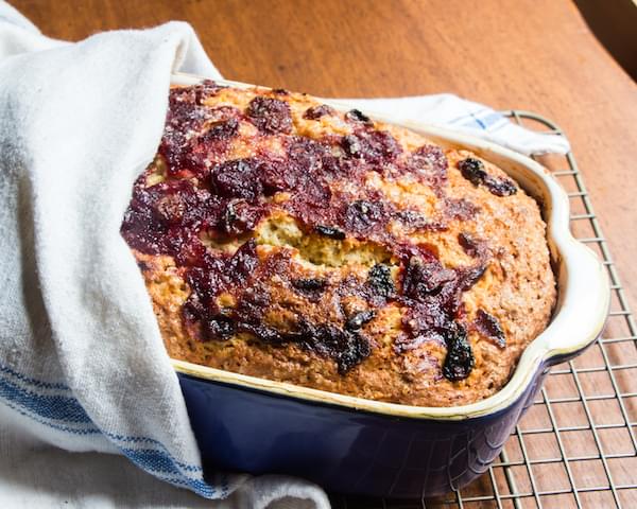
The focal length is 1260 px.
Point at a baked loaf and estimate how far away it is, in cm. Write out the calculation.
Pixel: (334, 250)
Opposite edges: (134, 187), (548, 320)
Span in pixels = √((548 − 134)² + (320 − 187)²) = 435 px
Actual span ≈ 17.6 cm
Depth = focal length × actual span / span in pixels = 1260 × 17.6 / 435 = 51.0 cm
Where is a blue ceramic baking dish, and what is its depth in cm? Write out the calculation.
Pixel: (396, 428)
Opposite edges: (211, 470), (603, 269)
Span in pixels = √((603 − 211)² + (470 − 269)²) = 441 px
Actual span ≈ 17.4 cm
Depth = focal length × actual span / span in pixels = 1260 × 17.4 / 441 = 49.7 cm
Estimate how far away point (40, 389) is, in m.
0.496
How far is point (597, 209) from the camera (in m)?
0.654
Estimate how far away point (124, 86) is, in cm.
52.7
